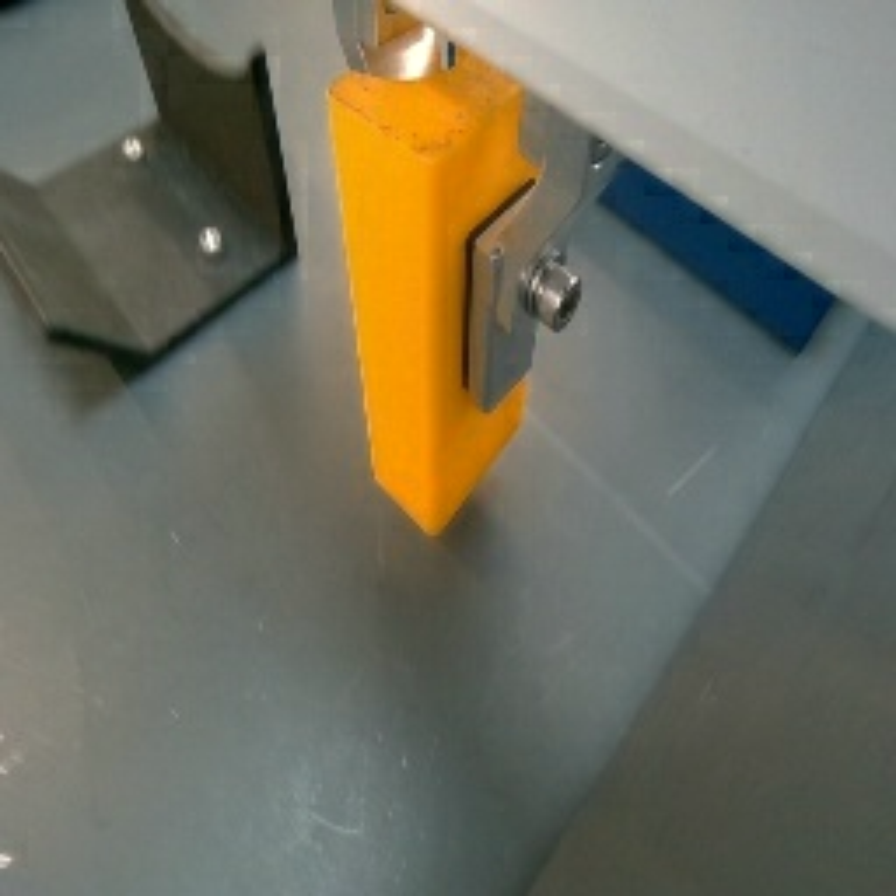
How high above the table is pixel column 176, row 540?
0.000 meters
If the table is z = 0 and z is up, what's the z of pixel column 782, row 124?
0.145 meters
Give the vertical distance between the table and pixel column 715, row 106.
0.144 meters
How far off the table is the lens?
0.177 meters
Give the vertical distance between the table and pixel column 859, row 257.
0.139 meters
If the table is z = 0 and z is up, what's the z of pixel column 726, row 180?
0.139 meters
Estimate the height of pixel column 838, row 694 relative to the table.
0.043 meters
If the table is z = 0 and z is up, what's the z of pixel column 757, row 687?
0.030 meters
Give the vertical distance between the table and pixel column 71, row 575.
0.000 meters
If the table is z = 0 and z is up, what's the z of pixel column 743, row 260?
0.019 meters
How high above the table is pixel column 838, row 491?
0.025 meters
